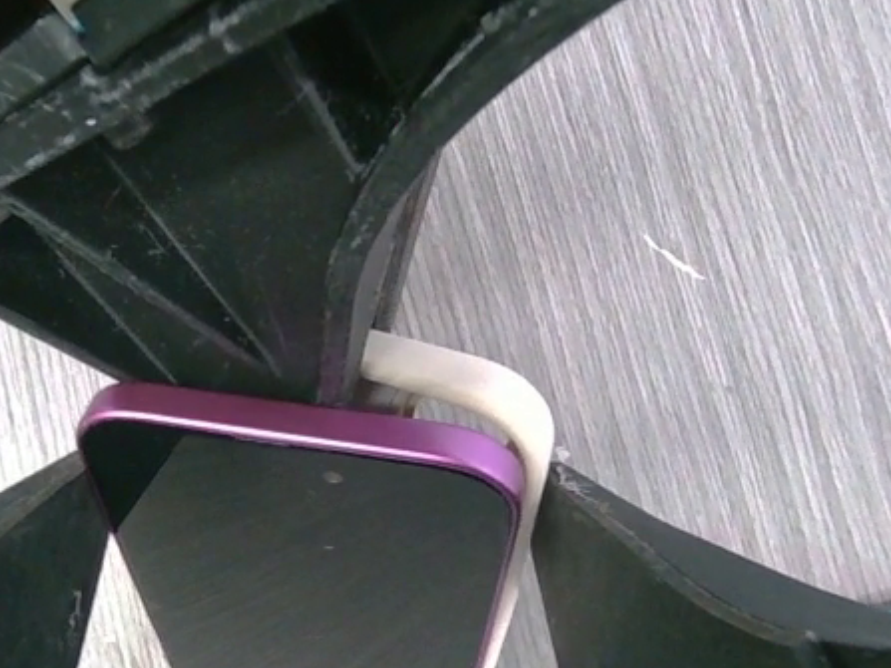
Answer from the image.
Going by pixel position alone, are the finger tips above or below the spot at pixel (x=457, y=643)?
above

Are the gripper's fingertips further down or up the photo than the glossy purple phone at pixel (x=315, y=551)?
up

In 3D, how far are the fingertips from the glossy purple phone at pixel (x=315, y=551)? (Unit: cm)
roughly 2.4 cm

